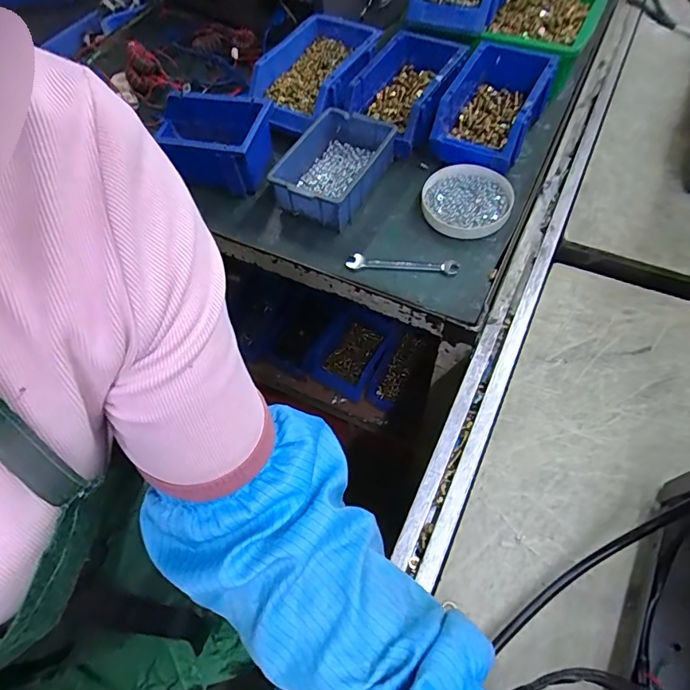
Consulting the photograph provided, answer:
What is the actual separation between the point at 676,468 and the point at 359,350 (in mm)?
568

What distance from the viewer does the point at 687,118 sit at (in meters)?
0.70

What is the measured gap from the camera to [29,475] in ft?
0.62

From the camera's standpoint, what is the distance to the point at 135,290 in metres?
0.18

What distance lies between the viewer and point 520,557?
38.3 centimetres

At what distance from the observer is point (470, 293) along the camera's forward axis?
49.1cm

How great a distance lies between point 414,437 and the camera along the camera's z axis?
32.52 inches

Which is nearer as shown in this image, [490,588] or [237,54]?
[490,588]

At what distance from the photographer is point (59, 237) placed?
160 millimetres

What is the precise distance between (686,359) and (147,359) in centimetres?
49.6

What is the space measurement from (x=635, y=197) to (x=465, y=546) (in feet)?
1.53

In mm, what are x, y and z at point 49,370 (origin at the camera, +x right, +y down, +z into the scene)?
(-110, 9, 172)

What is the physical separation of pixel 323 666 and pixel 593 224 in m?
0.54

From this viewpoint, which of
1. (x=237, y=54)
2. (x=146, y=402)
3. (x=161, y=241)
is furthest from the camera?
(x=237, y=54)

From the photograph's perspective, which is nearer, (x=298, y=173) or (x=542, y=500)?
(x=542, y=500)

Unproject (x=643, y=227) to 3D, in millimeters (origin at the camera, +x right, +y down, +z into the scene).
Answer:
(358, -141, 556)

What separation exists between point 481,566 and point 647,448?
0.609 ft

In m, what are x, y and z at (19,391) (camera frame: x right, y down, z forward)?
(-0.119, 0.017, 0.170)

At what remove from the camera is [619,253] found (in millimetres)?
538

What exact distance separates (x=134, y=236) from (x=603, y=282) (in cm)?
49.3

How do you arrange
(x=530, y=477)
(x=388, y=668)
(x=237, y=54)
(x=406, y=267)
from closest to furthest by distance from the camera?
(x=388, y=668) < (x=530, y=477) < (x=406, y=267) < (x=237, y=54)

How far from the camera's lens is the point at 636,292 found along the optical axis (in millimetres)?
499

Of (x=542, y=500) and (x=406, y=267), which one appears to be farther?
(x=406, y=267)
